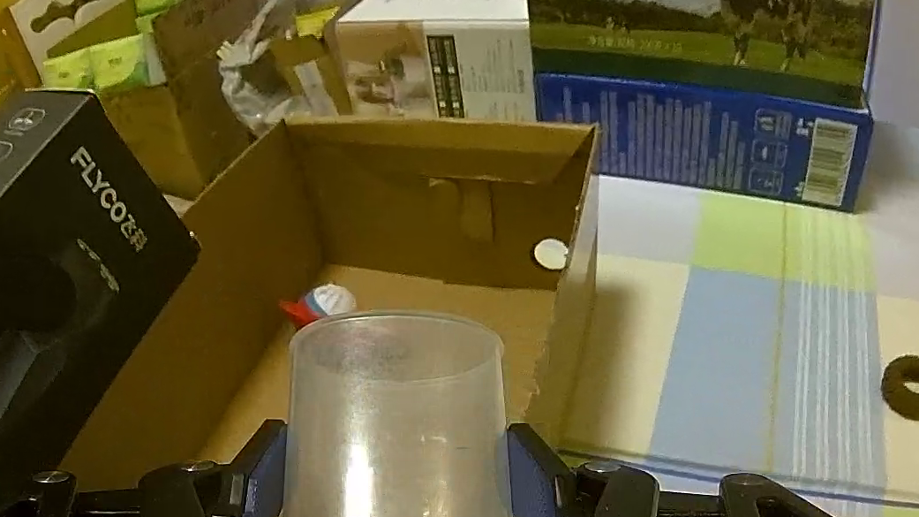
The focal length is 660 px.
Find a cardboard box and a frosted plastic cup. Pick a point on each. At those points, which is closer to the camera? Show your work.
Cardboard box: pixel (425, 49), depth ≈ 55.3 cm
Frosted plastic cup: pixel (395, 515), depth ≈ 11.6 cm
Compare the depths: 11.6 < 55.3
Closer: frosted plastic cup
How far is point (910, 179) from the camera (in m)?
0.469
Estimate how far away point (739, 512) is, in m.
0.074
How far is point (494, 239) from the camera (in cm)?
43.2
